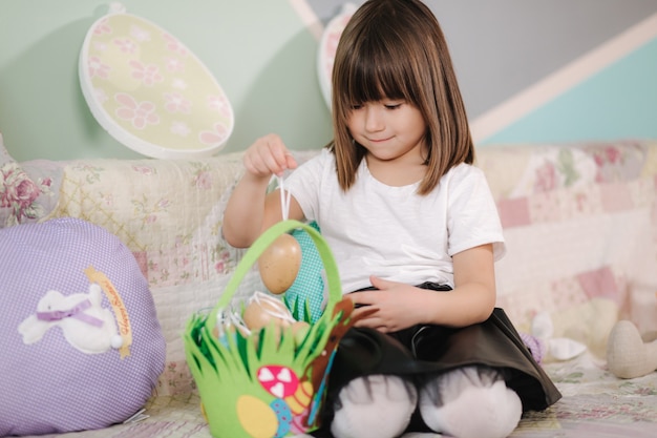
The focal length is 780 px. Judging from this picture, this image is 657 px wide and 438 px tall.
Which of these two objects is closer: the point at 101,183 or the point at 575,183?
the point at 101,183

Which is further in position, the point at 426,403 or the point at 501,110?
the point at 501,110

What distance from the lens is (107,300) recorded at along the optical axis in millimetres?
1127

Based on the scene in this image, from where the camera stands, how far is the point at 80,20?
1520 mm

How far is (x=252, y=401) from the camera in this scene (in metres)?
0.96

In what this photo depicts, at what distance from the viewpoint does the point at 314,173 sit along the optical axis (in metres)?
1.35

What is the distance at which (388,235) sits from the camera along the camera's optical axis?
1269mm

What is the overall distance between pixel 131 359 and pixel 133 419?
0.32ft

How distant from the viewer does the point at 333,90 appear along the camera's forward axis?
1.26 metres

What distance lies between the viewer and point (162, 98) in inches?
61.2

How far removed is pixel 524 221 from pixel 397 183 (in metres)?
0.53

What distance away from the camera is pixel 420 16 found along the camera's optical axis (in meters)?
1.25

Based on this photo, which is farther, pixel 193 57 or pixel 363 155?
pixel 193 57

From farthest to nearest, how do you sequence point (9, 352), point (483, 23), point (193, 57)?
point (483, 23)
point (193, 57)
point (9, 352)

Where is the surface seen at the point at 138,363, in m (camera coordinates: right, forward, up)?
(-0.28, 1.14, -0.21)

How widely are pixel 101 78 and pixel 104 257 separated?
1.51 feet

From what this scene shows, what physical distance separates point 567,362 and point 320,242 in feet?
2.61

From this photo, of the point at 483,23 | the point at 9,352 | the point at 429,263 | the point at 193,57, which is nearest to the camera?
the point at 9,352

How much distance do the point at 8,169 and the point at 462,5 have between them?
1.26 metres

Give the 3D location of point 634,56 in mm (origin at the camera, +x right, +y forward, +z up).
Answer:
(877, 2223, 466)

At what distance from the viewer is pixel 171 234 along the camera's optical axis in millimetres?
1364

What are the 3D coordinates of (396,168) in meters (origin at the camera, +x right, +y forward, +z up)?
(0.11, 1.31, 0.09)

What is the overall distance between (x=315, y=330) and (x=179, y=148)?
2.23ft
